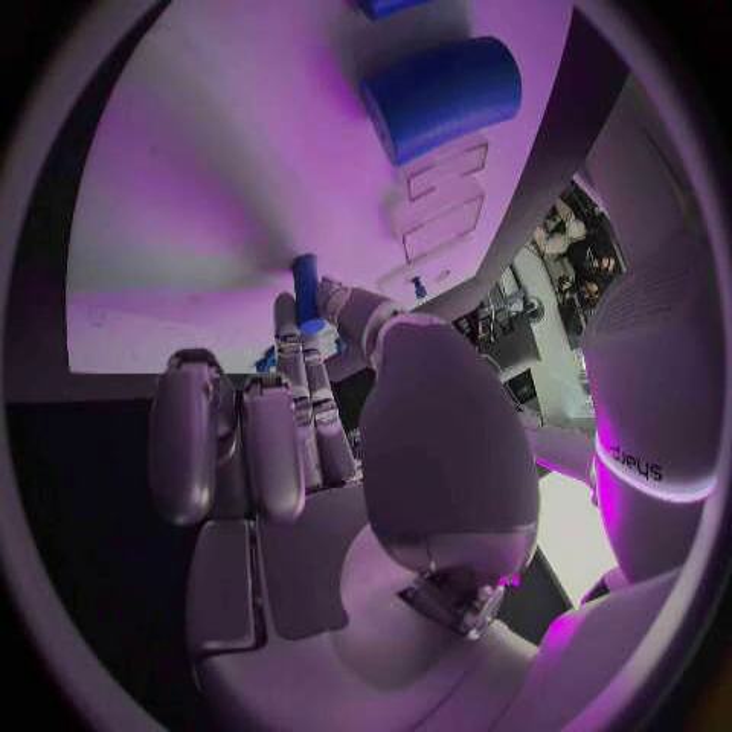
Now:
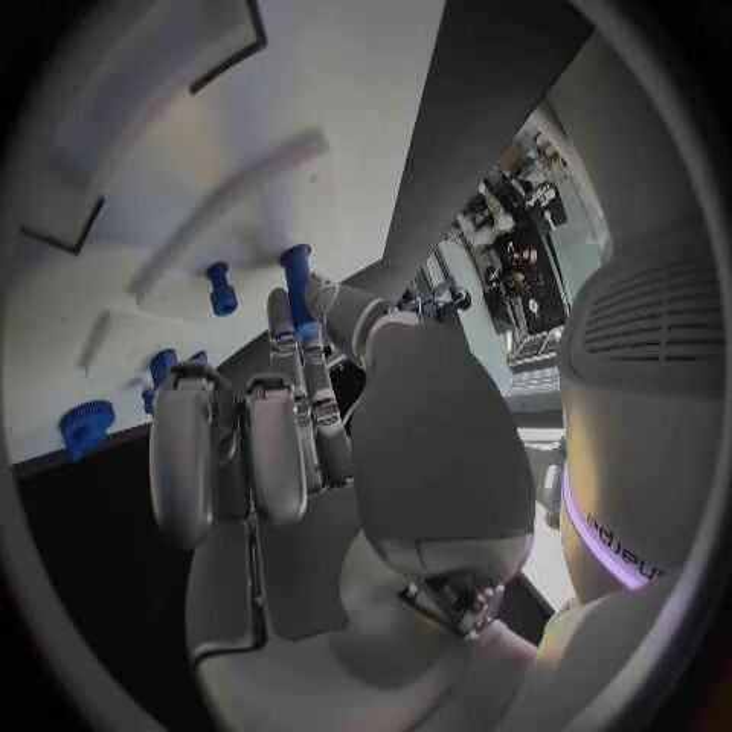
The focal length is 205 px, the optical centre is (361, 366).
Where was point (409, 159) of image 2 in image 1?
[497, 228]
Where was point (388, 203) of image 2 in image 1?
[484, 247]
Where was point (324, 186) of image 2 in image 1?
[462, 245]
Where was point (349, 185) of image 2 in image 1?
[471, 243]
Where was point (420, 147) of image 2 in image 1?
[502, 223]
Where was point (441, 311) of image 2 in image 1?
[513, 321]
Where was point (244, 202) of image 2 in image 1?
[437, 252]
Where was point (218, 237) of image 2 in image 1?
[423, 263]
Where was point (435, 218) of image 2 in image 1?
[509, 249]
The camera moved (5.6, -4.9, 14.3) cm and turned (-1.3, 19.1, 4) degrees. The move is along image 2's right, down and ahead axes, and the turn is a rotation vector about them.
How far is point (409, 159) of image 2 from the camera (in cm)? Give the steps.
Same point in image 1: (497, 228)
Lens distortion: too large to triangulate
Depth ≈ 10.3 cm
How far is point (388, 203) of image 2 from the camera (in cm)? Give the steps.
Same point in image 1: (484, 247)
Lens distortion: too large to triangulate
Depth ≈ 13.8 cm
